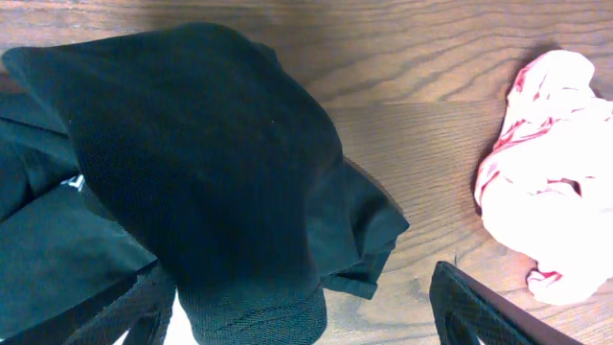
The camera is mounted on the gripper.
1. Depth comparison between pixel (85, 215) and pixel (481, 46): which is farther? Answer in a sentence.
Of pixel (85, 215) and pixel (481, 46), the one farther from the camera is pixel (481, 46).
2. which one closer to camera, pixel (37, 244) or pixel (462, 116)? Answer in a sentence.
Between pixel (37, 244) and pixel (462, 116), the one more in the foreground is pixel (37, 244).
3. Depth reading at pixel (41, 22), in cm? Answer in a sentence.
From the lens, pixel (41, 22) is about 21.5 cm away.
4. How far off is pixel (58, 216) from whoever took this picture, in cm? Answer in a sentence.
Seen from the camera, pixel (58, 216) lies at a depth of 19.2 cm.
